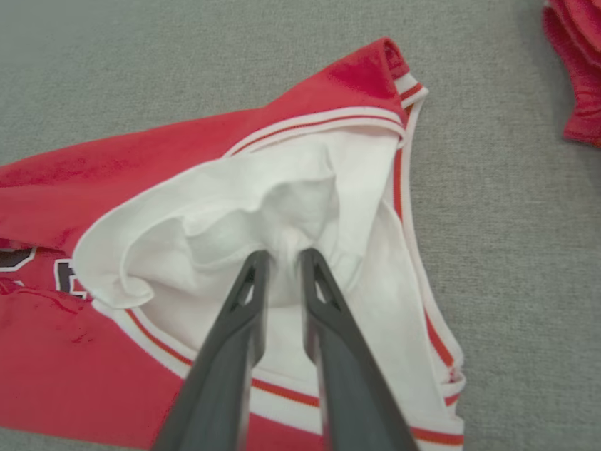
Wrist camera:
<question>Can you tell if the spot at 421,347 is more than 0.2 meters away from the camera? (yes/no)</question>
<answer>no</answer>
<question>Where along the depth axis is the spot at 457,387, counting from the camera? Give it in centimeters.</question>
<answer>13.4 centimeters</answer>
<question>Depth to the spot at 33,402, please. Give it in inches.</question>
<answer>6.1 inches</answer>
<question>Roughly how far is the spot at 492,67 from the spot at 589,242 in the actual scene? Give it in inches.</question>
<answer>4.1 inches</answer>
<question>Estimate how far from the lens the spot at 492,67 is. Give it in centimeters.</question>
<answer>19.6 centimeters</answer>
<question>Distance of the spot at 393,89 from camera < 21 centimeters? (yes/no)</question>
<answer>yes</answer>
